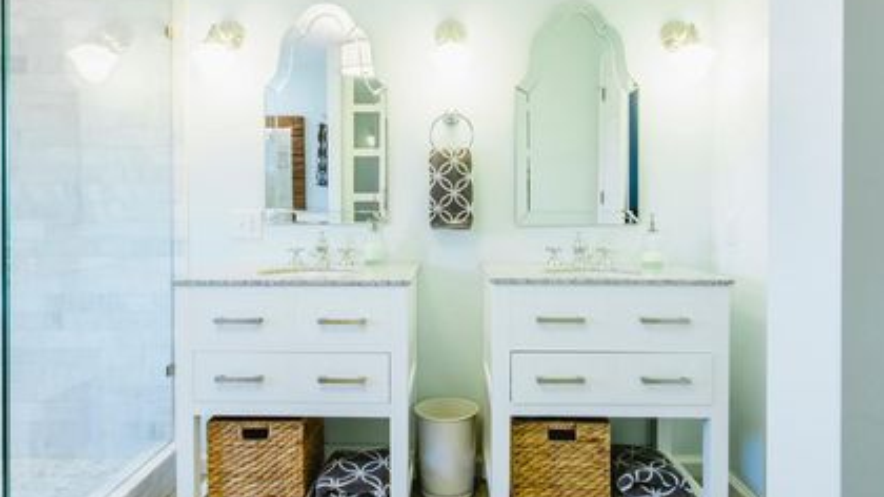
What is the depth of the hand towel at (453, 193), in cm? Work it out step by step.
Edges: (451, 148), (451, 229)
Actual span ≈ 33.3 cm
Span in pixels = 229 - 148 = 81 px
Focal length ≈ 620 px
Depth = focal length * actual span / span in pixels = 620 * 33.3 / 81 = 254.9 cm
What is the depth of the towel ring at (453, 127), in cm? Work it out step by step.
Edges: (429, 130), (474, 131)
Actual span ≈ 19.0 cm
Span in pixels = sqrt((474 - 429)^2 + (131 - 130)^2) = 45 px
Depth = focal length * actual span / span in pixels = 620 * 19.0 / 45 = 261.8 cm
